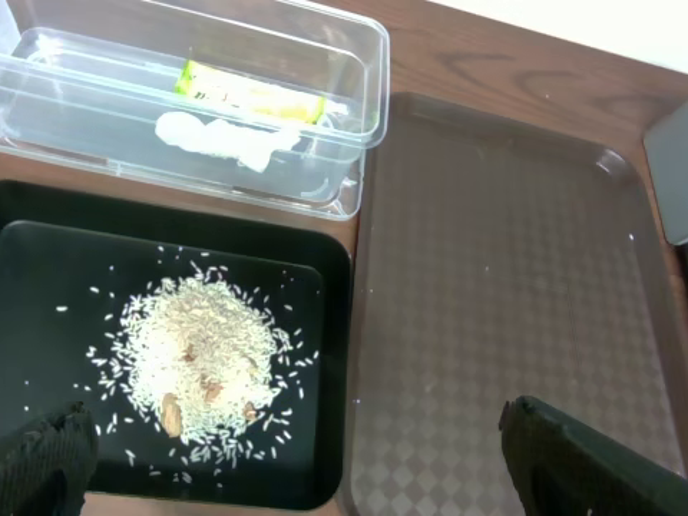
Operator: If I wanted my jaws lined up with the black tray at 36,242, how far would I slide sideways?
A. 19.2 centimeters to the right B. 19.2 centimeters to the left
Robot: B.
Operator: which way to nudge the arm for the brown serving tray at 513,306, left or right
A. left B. right
Robot: B.
Operator: what is distance of the brown serving tray at 513,306 to the camera
A. 78.0 centimeters B. 152.2 centimeters C. 40.0 centimeters
Robot: C.
Operator: How much farther forward along the gripper's axis is the black tray at 36,242 than the fingertips?
A. 67.8 centimeters B. 40.5 centimeters C. 24.2 centimeters
Robot: C.
